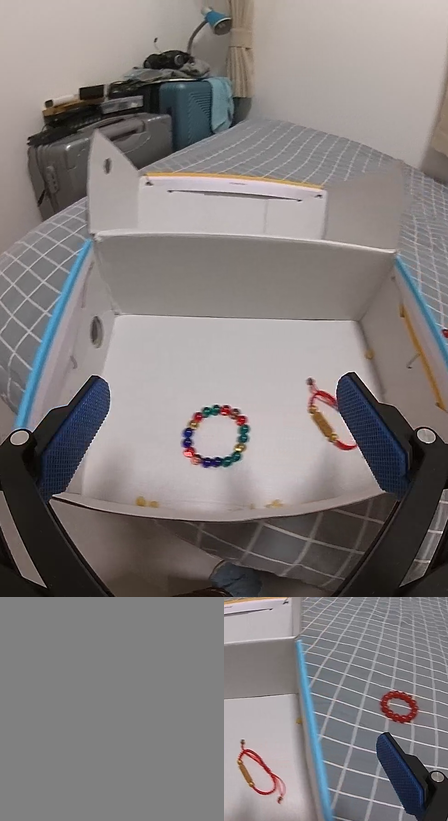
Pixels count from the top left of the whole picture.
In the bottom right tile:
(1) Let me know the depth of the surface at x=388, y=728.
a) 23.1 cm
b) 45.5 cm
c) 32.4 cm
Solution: c
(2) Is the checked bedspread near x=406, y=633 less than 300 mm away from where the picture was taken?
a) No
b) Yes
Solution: a
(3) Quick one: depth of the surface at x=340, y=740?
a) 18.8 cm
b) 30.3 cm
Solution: b
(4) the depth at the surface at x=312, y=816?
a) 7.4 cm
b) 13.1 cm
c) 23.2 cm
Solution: c
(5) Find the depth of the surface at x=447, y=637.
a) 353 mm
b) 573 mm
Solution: b
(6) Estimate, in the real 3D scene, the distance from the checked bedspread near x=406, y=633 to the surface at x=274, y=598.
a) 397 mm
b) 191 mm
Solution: a
